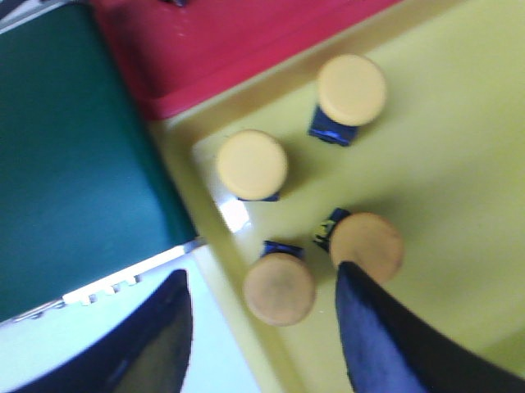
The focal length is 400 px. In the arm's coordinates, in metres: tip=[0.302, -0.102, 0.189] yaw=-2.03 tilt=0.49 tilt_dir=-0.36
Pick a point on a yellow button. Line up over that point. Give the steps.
Yellow button: at (350, 82)
Where the gripper would land: (279, 270)
Offset right in the image ≈ 0.041 m
Offset up in the image ≈ 0.100 m
Image right, in the arm's axes = (cos(yaw), sin(yaw)) = (cos(-2.03), sin(-2.03)) = (-0.443, -0.896)
Image up, in the arm's axes = (-sin(yaw), cos(yaw)) = (0.896, -0.443)
Move = offset right × image right + offset up × image up = 0.041 × (-0.443, -0.896) + 0.100 × (0.896, -0.443) = (0.071, -0.081) m
New position = tip + move = (0.302, -0.102) + (0.071, -0.081) = (0.373, -0.183) m
Distance to move = √(0.071² + (-0.081)²) = 0.108 m
Lined up before the move (within 0.02 m)? 0.108 ≥ 0.02, so no
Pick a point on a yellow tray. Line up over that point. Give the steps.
Yellow tray: at (436, 165)
Where the gripper would land: (279, 270)
Offset right in the image ≈ 0.111 m
Offset up in the image ≈ 0.066 m
Image right, in the arm's axes = (cos(yaw), sin(yaw)) = (cos(-2.03), sin(-2.03)) = (-0.443, -0.896)
Image up, in the arm's axes = (-sin(yaw), cos(yaw)) = (0.896, -0.443)
Move = offset right × image right + offset up × image up = 0.111 × (-0.443, -0.896) + 0.066 × (0.896, -0.443) = (0.010, -0.129) m
New position = tip + move = (0.302, -0.102) + (0.010, -0.129) = (0.312, -0.231) m
Distance to move = √(0.010² + (-0.129)²) = 0.129 m
Lined up before the move (within 0.02 m)? 0.129 ≥ 0.02, so no
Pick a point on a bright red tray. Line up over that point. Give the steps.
Bright red tray: at (179, 56)
Where the gripper would land: (279, 270)
Offset right in the image ≈ -0.072 m
Offset up in the image ≈ 0.152 m
Image right, in the arm's axes = (cos(yaw), sin(yaw)) = (cos(-2.03), sin(-2.03)) = (-0.443, -0.896)
Image up, in the arm's axes = (-sin(yaw), cos(yaw)) = (0.896, -0.443)
Move = offset right × image right + offset up × image up = -0.072 × (-0.443, -0.896) + 0.152 × (0.896, -0.443) = (0.168, -0.003) m
New position = tip + move = (0.302, -0.102) + (0.168, -0.003) = (0.470, -0.105) m
Distance to move = √(0.168² + (-0.003)²) = 0.168 m
Lined up before the move (within 0.02 m)? 0.168 ≥ 0.02, so no
